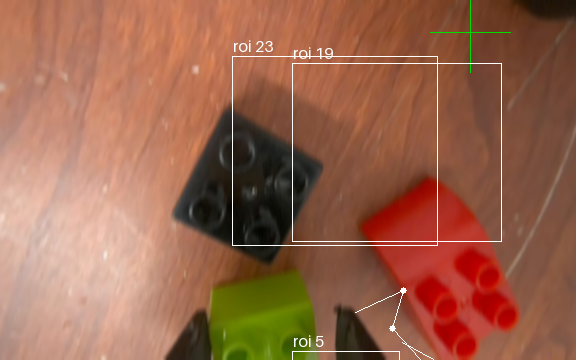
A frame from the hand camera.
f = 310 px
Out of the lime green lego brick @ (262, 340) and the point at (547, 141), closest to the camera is the lime green lego brick @ (262, 340).
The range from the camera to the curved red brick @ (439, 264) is one hundred six millimetres.
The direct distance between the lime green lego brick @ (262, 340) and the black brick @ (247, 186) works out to forty-two millimetres.
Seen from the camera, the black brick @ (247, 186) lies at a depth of eighty-six millimetres.
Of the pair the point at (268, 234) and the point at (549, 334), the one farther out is the point at (549, 334).
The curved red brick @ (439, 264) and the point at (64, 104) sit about one hundred twenty-six millimetres from each other.
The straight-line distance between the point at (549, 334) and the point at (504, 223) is fifty-nine millimetres.
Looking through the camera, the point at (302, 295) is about ninety-nine millimetres away.
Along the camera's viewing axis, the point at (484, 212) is one hundred twenty-five millimetres out.
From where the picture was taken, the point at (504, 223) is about one hundred twenty-nine millimetres away.
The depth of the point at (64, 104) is eighty-nine millimetres.
